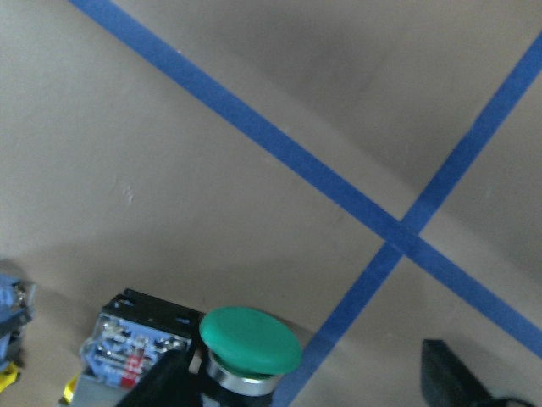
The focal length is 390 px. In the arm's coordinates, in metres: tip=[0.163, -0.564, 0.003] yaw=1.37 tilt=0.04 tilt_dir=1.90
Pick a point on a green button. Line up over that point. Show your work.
Green button: at (252, 343)
Spot straight below the gripper: (302, 340)
Offset right in the picture ≈ -0.020 m
Offset up in the picture ≈ 0.012 m
Picture right, in the arm's axes = (cos(yaw), sin(yaw)) = (cos(1.37), sin(1.37)) = (0.199, 0.980)
Picture up, in the arm's axes = (-sin(yaw), cos(yaw)) = (-0.980, 0.199)
Move = offset right · picture right + offset up · picture up = -0.020 · (0.199, 0.980) + 0.012 · (-0.980, 0.199) = (-0.016, -0.017) m
Target = tip + move = (0.163, -0.564) + (-0.016, -0.017) = (0.147, -0.581) m
Distance to move = √((-0.016)² + (-0.017)²) = 0.023 m
Lined up already (within 0.02 m)? 0.023 ≥ 0.02, so no
